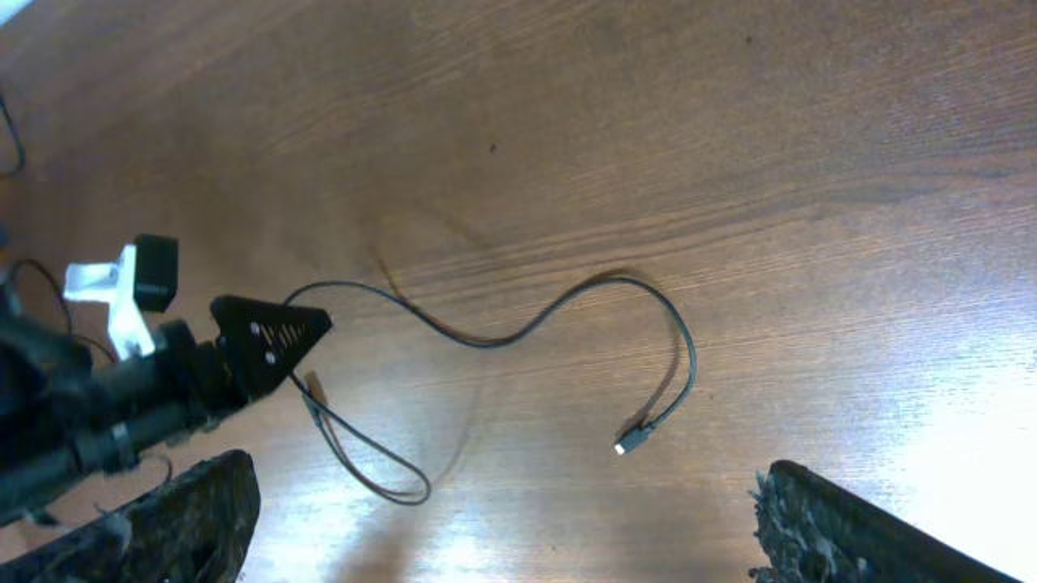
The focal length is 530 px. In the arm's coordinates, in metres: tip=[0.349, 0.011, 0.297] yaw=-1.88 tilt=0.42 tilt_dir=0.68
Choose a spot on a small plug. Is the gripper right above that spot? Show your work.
Small plug: at (635, 436)
Spot straight below the gripper: (667, 260)
Error right in the picture ≈ -0.014 m
Error up in the picture ≈ -0.139 m
Picture right, in the arm's axes = (cos(yaw), sin(yaw)) = (cos(-1.88), sin(-1.88)) = (-0.304, -0.953)
Picture up, in the arm's axes = (-sin(yaw), cos(yaw)) = (0.953, -0.304)
Move = error right · picture right + error up · picture up = -0.014 · (-0.304, -0.953) + (-0.139) · (0.953, -0.304) = (-0.128, 0.056) m
Goal = tip + move = (0.349, 0.011) + (-0.128, 0.056) = (0.221, 0.067) m
Distance to move = √((-0.128)² + 0.056²) = 0.140 m
Lined up (within 0.02 m)? 0.140 ≥ 0.02, so no
